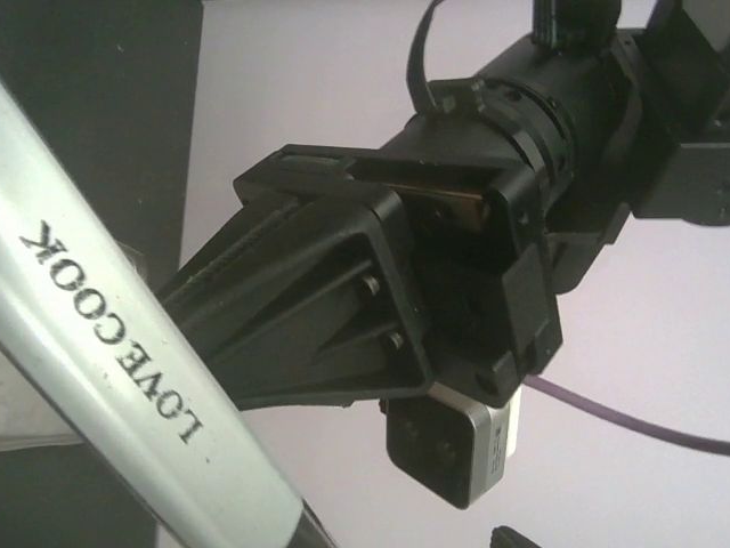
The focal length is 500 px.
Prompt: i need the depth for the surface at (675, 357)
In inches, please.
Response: 23.2 inches

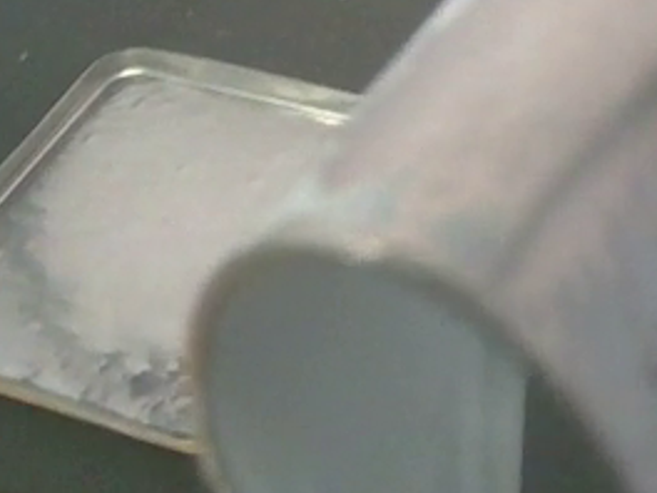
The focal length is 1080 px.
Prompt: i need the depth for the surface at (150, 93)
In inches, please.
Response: 21.5 inches

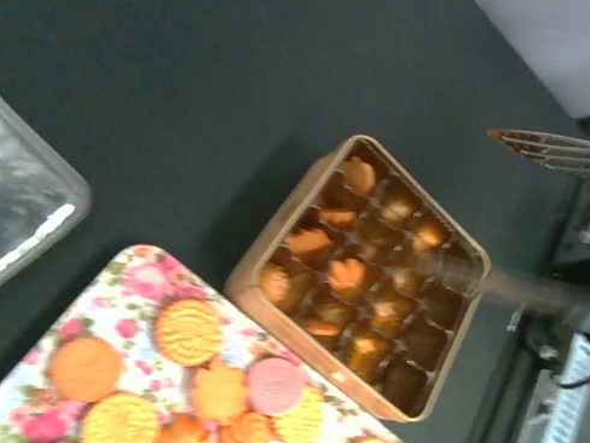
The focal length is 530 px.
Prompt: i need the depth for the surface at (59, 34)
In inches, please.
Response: 16.1 inches

